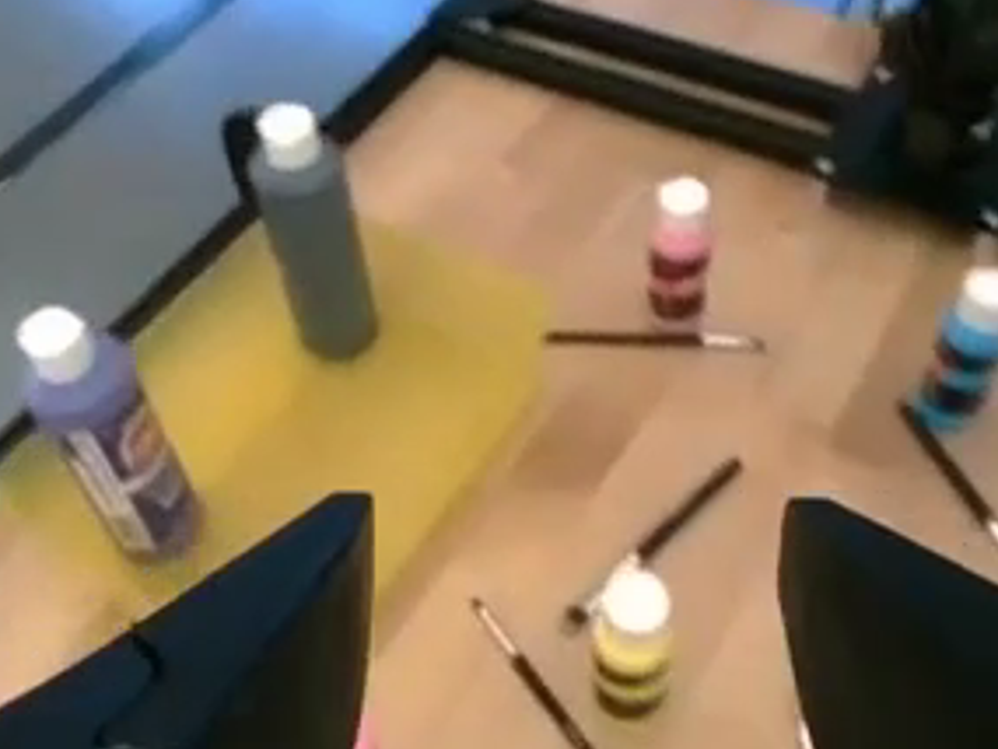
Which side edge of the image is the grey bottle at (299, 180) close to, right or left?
Left.
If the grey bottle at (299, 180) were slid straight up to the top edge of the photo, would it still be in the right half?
No.
